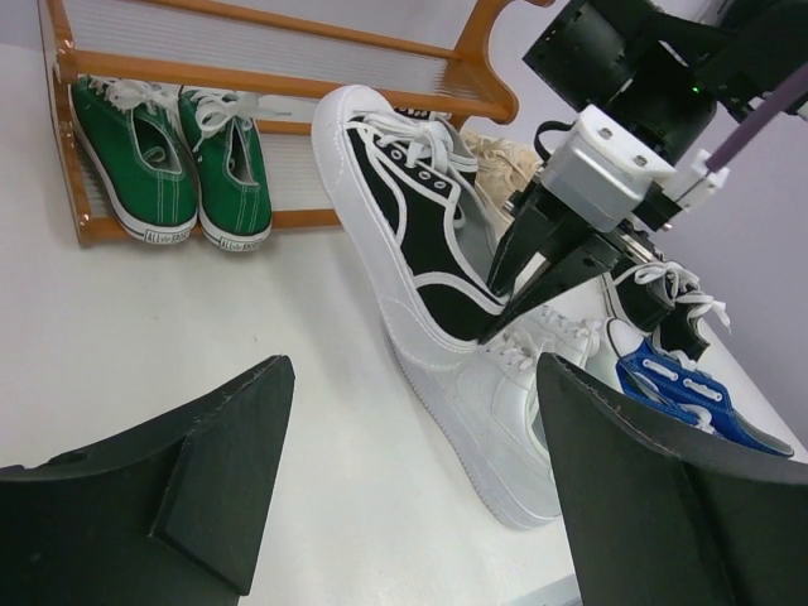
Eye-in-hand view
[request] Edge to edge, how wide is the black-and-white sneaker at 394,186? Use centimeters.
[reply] 9.8 centimeters
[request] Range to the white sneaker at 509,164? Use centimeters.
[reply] 71.7 centimeters
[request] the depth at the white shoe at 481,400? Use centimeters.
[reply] 43.4 centimeters
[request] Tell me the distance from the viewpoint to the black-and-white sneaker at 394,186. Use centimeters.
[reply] 35.6 centimeters
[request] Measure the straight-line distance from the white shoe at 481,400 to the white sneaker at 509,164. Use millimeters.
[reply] 412 millimeters
